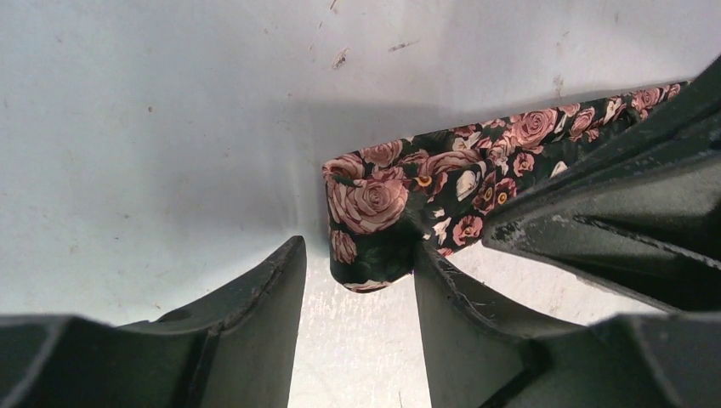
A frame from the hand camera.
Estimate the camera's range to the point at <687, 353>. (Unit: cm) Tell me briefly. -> The point at <687, 353> appears at a camera distance of 3.2 centimeters.
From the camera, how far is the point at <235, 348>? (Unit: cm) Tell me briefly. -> In camera coordinates, the point at <235, 348> has a depth of 6.7 centimeters.
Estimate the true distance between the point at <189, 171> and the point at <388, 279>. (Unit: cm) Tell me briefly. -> distance from the point at <189, 171> to the point at <388, 279> is roughly 8.5 centimeters
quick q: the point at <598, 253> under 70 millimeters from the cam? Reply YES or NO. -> NO
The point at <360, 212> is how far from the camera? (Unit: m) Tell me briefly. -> The estimated depth of the point at <360, 212> from the camera is 0.133 meters.
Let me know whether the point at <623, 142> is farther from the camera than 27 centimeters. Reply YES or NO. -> NO
